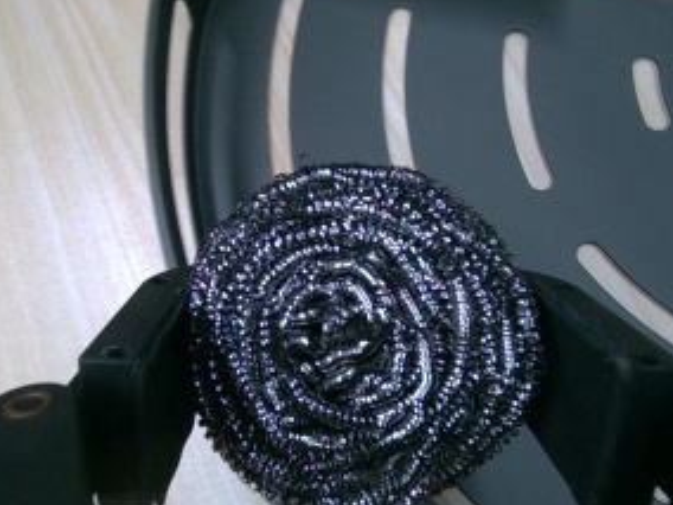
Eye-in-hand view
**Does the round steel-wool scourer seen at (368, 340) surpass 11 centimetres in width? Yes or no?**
No

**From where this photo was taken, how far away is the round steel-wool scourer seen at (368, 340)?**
Approximately 2.7 inches

